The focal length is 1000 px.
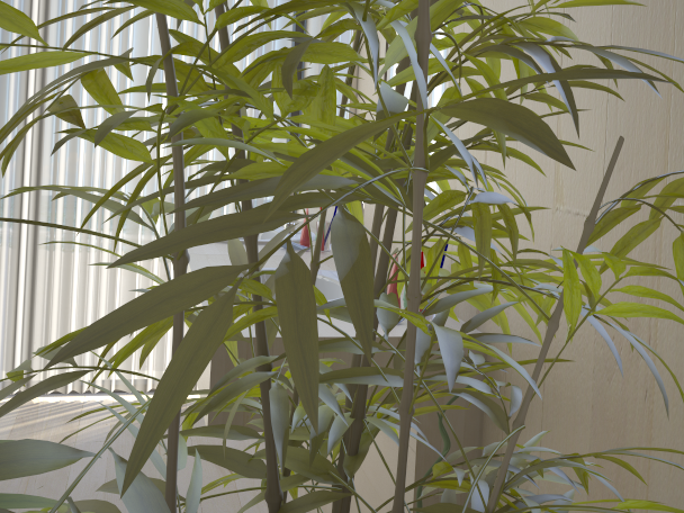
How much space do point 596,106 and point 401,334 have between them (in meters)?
0.66

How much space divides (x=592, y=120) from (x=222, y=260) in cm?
161

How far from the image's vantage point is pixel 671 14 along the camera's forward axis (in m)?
1.27

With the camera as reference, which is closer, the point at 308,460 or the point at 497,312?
the point at 308,460

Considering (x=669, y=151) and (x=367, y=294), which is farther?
(x=669, y=151)

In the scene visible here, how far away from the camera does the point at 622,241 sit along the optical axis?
78 cm

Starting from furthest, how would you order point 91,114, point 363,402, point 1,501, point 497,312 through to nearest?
1. point 91,114
2. point 497,312
3. point 363,402
4. point 1,501

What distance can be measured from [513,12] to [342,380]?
1.32m

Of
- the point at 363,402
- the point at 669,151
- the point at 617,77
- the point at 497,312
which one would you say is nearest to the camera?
the point at 617,77

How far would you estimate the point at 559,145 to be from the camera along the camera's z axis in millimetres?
361

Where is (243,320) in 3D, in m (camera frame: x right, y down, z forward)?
(-0.07, 0.05, 0.75)

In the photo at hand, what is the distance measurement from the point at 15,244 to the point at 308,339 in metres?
3.97

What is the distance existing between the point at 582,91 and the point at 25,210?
3.13 m

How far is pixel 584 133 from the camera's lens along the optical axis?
5.04 feet

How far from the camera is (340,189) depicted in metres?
0.67

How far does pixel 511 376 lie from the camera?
6.04 feet

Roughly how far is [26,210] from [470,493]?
389 cm

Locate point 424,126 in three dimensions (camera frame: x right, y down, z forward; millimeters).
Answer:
(44, -70, 531)

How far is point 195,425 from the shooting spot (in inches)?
158

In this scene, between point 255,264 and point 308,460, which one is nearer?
point 255,264

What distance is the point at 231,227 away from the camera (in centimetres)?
49

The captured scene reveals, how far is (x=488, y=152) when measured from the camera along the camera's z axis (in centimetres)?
198

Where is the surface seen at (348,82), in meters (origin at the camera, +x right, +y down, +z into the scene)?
(0.01, -0.17, 0.95)
